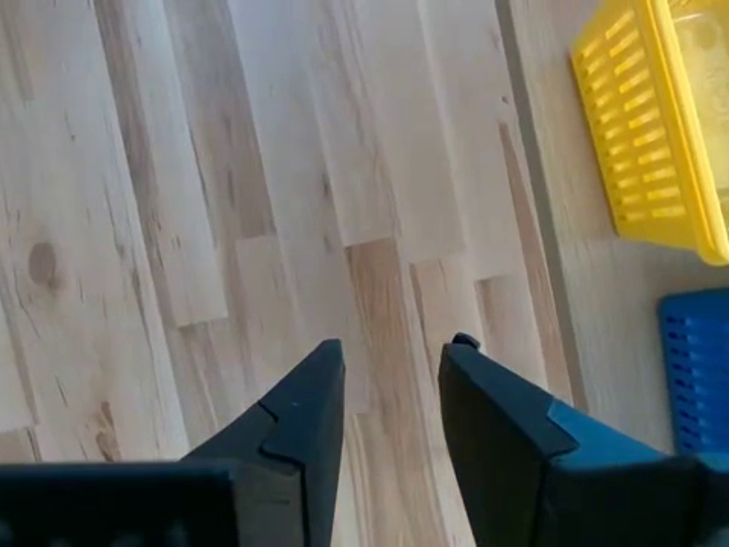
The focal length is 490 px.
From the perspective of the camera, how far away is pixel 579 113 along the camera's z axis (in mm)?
226

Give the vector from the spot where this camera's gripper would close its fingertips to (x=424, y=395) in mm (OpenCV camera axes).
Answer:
(37, 71, 254)

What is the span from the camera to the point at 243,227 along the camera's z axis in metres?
0.336

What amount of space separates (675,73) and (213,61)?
0.277 meters

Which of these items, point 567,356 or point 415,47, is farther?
point 415,47

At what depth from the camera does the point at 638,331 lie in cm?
23.1

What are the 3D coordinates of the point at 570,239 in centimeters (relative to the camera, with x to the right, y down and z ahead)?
(9.3, -1.5, 22.5)

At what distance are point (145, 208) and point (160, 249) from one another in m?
0.029

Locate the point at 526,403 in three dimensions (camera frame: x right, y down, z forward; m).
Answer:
(0.024, 0.020, 0.075)

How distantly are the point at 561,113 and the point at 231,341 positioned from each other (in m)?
0.242

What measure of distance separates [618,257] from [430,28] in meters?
0.232

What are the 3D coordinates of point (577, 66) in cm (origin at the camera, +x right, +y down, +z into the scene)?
(9.5, -9.2, 22.1)

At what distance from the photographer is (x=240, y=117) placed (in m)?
0.336

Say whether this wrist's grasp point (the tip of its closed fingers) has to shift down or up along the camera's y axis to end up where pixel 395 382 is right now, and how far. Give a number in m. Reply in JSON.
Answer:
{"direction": "down", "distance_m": 0.060}

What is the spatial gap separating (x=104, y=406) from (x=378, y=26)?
1.071 ft

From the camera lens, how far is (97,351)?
0.316m

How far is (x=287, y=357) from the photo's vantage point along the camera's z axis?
0.343 meters

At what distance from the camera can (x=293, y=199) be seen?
0.344m

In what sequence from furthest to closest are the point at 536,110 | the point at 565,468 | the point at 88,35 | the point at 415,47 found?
the point at 415,47 > the point at 88,35 > the point at 536,110 > the point at 565,468

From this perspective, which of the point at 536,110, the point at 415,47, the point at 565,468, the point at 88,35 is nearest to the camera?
the point at 565,468

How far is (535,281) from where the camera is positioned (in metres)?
0.382

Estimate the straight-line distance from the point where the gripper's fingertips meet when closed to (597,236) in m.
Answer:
0.159

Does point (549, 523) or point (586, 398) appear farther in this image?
point (586, 398)

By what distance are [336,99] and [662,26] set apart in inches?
8.82

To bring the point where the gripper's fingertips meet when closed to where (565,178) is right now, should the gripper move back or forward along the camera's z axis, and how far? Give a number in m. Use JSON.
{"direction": "forward", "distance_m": 0.115}

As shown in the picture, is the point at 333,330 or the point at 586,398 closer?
the point at 586,398

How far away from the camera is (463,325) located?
14.57 inches
